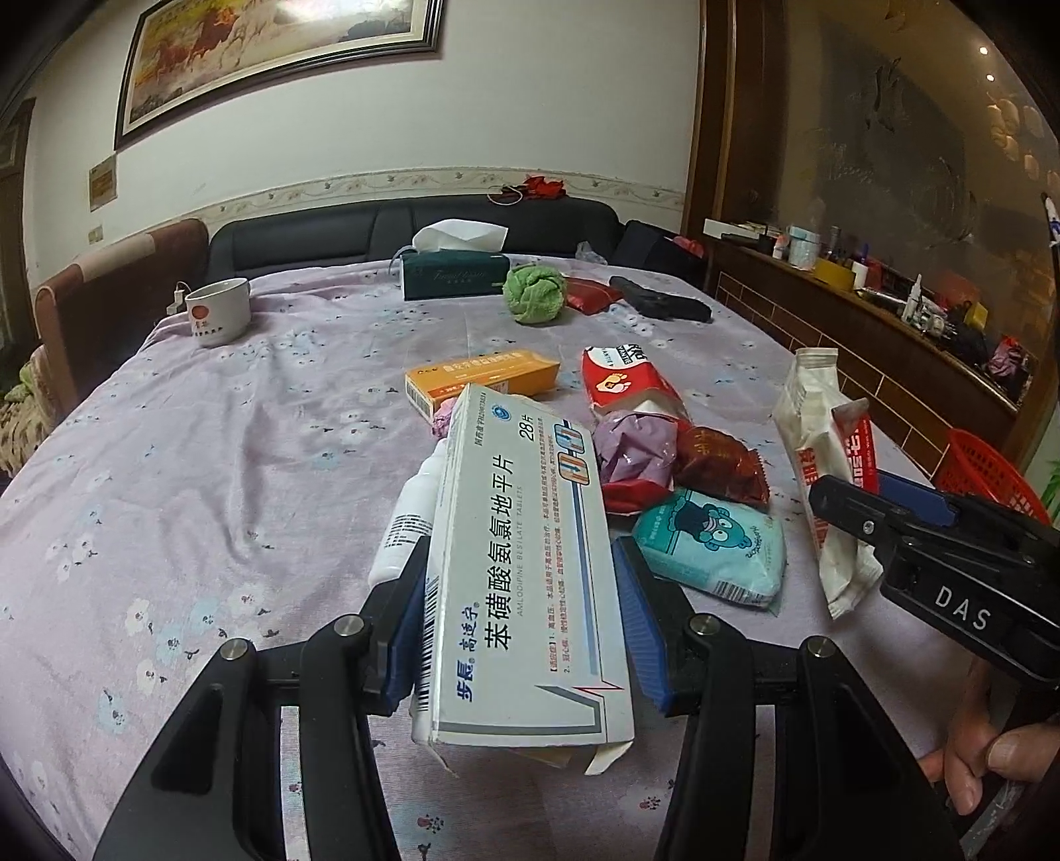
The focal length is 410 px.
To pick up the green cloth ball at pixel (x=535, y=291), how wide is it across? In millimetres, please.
Maybe 71 mm.
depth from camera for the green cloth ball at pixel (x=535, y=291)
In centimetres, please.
Estimated at 42.0 cm.
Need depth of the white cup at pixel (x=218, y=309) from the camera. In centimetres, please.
Estimated at 34.3 cm.
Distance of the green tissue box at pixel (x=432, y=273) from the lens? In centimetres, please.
That's 48.5 cm.
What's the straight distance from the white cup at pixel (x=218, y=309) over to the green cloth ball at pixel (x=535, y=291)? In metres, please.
It's about 0.364 m.
